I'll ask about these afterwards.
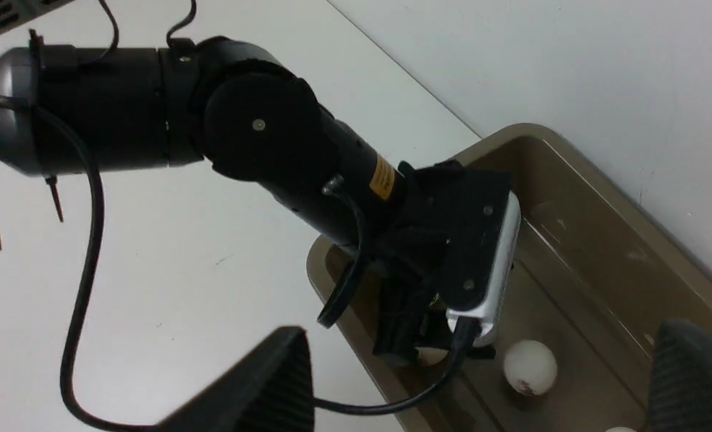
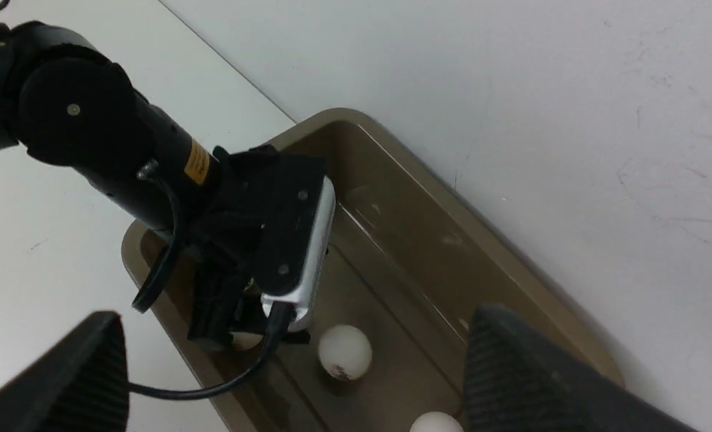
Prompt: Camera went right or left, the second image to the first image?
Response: left

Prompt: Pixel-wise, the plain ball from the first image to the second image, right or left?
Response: left

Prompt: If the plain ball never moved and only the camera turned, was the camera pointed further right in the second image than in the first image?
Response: yes

